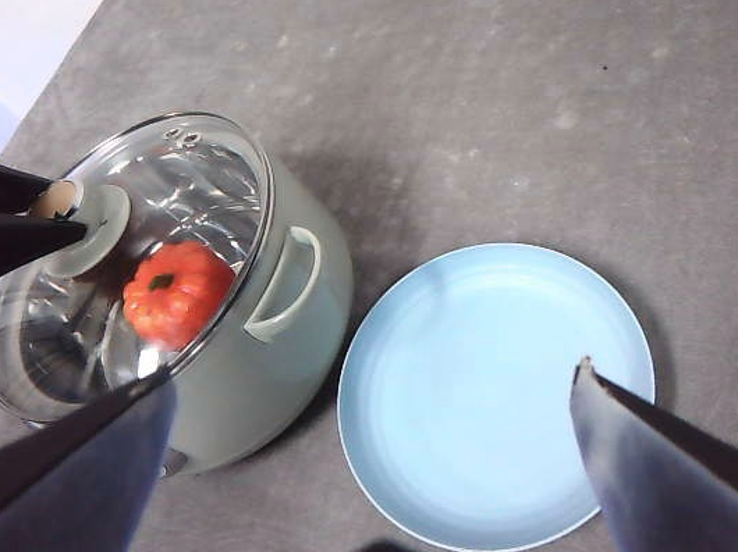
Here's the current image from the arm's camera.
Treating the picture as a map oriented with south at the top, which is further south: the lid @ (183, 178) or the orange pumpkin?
The lid
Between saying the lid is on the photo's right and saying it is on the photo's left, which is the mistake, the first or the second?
The first
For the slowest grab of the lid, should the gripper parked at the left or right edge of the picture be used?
Right
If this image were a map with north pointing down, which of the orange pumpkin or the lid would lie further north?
The orange pumpkin
